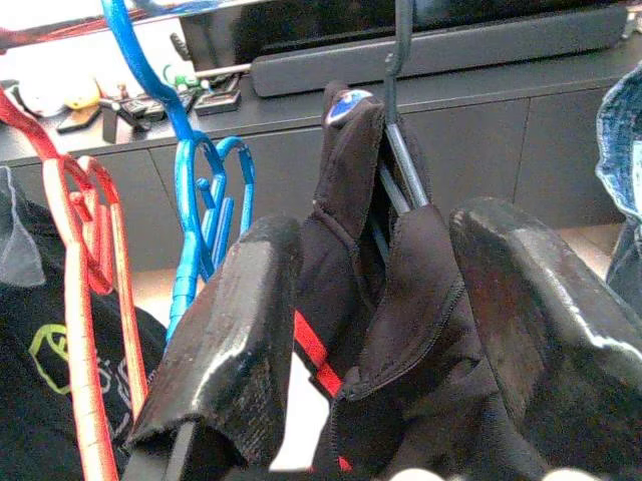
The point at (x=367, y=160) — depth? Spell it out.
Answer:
Twenty-one centimetres.
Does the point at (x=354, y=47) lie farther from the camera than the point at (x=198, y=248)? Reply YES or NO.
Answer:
YES.
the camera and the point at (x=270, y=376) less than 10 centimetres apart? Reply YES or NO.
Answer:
YES.
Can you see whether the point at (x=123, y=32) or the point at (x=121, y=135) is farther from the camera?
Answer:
The point at (x=121, y=135).
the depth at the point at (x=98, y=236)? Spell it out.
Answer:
Twenty-two centimetres.
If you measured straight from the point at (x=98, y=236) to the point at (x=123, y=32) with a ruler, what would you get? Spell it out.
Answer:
Twelve centimetres.
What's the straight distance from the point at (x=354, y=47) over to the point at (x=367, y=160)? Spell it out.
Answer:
Seventy centimetres.
